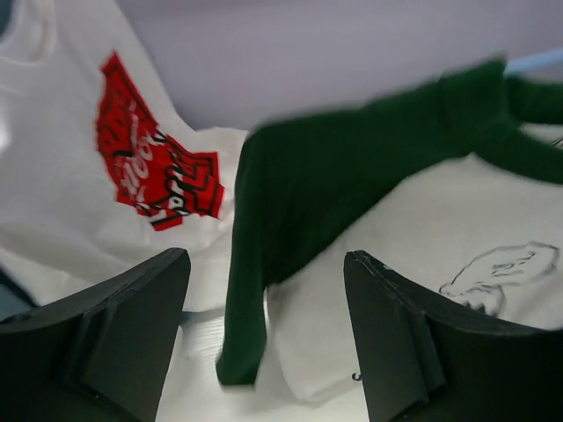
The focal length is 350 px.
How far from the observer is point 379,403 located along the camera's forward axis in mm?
102

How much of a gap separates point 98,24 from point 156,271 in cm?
44.6

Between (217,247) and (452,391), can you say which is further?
(217,247)

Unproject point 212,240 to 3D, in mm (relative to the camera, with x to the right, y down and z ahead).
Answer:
(-97, 36, 510)

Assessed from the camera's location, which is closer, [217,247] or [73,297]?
[73,297]

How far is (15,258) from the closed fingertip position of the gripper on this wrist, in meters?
0.173

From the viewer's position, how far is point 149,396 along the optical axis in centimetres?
10.8

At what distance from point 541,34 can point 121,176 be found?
32.64 inches

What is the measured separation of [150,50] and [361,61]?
0.380m

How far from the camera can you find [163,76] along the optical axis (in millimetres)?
598

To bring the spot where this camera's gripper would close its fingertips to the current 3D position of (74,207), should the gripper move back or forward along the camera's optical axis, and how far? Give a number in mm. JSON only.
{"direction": "forward", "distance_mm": 141}

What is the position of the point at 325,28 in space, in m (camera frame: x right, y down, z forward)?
(0.080, -0.321, 0.582)

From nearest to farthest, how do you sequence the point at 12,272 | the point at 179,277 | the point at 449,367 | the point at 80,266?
the point at 449,367 < the point at 179,277 < the point at 12,272 < the point at 80,266

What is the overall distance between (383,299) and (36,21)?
0.383 metres

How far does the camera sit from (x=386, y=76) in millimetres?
692

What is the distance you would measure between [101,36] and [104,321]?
0.470m

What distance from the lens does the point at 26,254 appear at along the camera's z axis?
223mm

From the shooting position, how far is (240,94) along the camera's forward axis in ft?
2.168

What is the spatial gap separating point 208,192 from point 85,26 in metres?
0.261

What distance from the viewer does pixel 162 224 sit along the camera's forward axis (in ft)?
1.510

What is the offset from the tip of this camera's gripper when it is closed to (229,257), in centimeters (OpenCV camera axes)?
(-6.8, 4.5, 37.2)

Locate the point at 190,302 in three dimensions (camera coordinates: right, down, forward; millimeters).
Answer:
(-123, 122, 483)

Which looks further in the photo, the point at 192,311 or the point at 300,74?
the point at 300,74

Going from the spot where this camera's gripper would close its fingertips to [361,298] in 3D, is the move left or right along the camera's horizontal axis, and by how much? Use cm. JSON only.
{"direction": "right", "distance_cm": 3.6}

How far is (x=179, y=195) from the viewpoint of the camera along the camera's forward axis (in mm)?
533

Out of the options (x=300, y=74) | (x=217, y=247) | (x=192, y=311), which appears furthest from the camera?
(x=300, y=74)

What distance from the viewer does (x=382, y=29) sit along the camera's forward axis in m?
0.603
